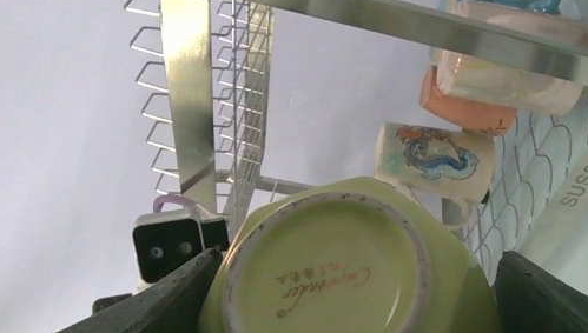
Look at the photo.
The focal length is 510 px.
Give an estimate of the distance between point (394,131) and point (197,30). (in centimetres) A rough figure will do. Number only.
34

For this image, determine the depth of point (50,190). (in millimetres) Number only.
882

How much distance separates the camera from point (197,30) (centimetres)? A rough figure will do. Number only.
33

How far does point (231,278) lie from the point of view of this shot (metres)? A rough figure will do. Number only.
0.11

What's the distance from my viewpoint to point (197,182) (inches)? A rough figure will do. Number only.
17

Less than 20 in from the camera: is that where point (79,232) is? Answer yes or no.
No.

